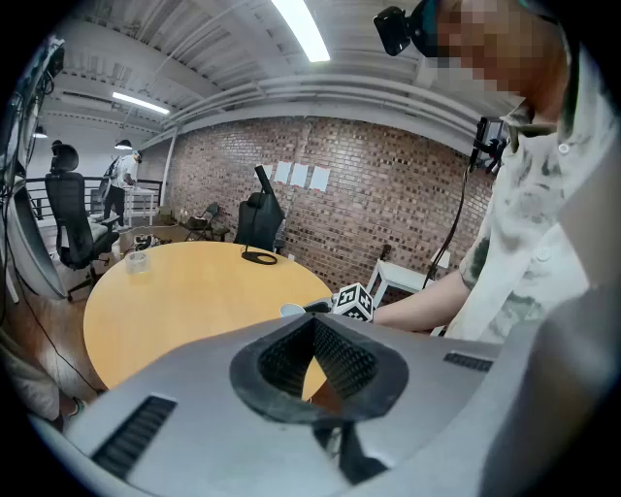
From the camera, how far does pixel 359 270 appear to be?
1.77m

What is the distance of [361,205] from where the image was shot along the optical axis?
5.392ft

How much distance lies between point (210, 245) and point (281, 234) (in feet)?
4.08

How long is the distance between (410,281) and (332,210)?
117.1 centimetres

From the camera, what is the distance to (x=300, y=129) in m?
1.71

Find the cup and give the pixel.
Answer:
[292, 312]

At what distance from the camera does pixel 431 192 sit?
1.35 meters

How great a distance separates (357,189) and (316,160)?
2.122 feet

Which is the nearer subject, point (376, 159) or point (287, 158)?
point (376, 159)

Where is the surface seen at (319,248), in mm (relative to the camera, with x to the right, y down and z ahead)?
(107, 33, 1891)

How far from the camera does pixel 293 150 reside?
5.858ft

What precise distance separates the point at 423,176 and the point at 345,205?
0.99 meters

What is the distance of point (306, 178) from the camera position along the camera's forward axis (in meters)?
1.80

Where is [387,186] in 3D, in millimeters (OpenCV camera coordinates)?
(876, -687, 1509)

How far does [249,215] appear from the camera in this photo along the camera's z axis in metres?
1.46

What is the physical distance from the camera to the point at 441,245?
1397 millimetres

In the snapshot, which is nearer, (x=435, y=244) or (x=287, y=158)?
(x=435, y=244)

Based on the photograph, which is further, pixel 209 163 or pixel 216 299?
pixel 209 163
